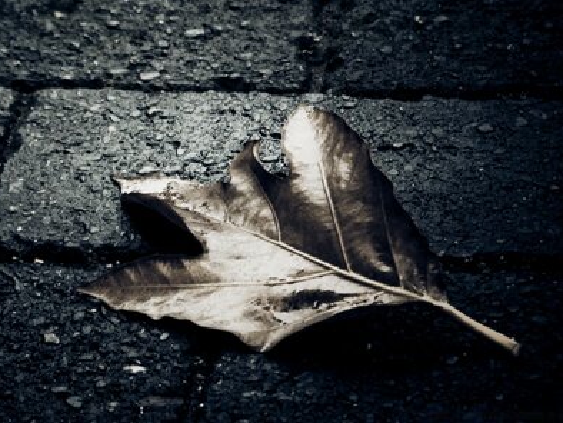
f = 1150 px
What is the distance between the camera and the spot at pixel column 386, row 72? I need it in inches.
17.1in.
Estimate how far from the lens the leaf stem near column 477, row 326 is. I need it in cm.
33.2cm.
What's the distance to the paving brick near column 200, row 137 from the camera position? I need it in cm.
41.8cm.
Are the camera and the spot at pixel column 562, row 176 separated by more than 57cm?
Nope.
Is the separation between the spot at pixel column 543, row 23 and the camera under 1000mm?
Yep.
